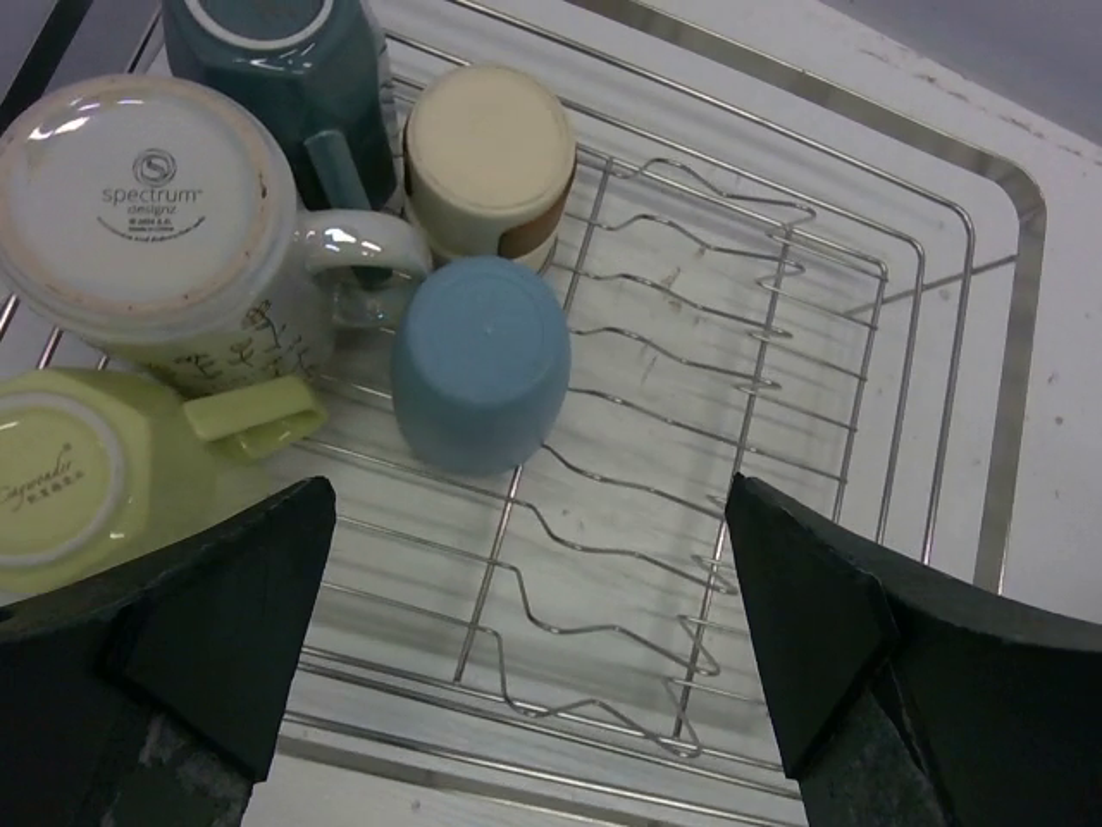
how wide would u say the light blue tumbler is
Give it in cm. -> 6.1 cm
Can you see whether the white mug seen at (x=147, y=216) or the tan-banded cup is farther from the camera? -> the tan-banded cup
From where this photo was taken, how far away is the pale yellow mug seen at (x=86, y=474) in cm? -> 18.3 cm
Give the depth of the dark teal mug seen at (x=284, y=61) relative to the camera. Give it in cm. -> 21.9 cm
